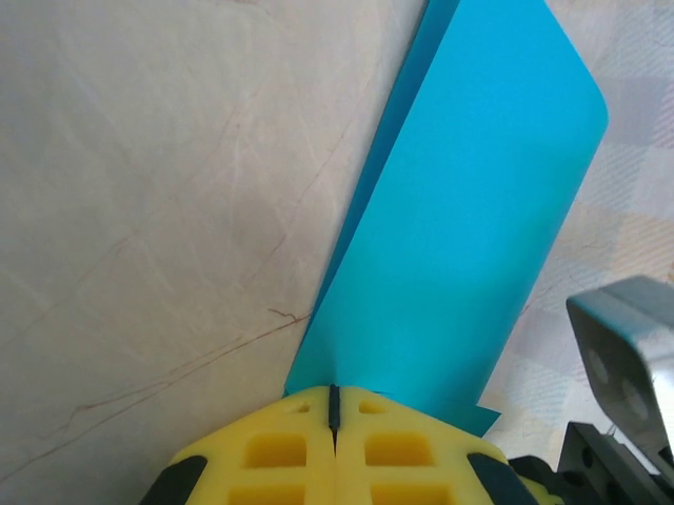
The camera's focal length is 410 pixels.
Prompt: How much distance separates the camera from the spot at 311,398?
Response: 8.2 cm

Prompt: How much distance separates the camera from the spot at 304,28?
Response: 6.3 cm

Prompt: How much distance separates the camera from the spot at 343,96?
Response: 7.2 cm

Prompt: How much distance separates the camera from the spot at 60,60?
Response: 4.4 cm

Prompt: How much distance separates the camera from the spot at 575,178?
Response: 14.4 cm

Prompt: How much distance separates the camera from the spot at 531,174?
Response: 12.0 cm

